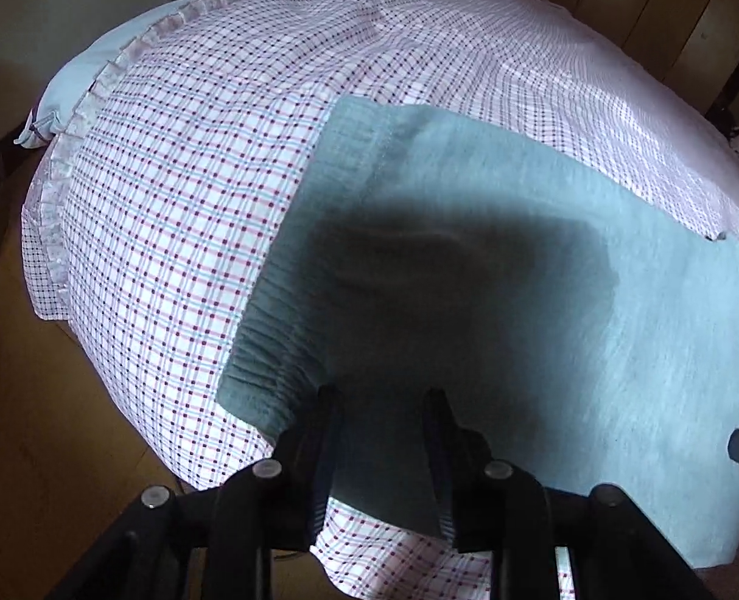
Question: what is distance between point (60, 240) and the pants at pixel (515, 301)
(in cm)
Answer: About 24.6 centimeters

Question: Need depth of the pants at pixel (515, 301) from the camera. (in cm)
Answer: About 13.2 centimeters

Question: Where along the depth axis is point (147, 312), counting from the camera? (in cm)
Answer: About 14.0 centimeters

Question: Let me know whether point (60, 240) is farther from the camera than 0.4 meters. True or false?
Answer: False

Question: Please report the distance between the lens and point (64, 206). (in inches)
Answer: About 6.2 inches

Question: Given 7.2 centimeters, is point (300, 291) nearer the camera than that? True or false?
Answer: False

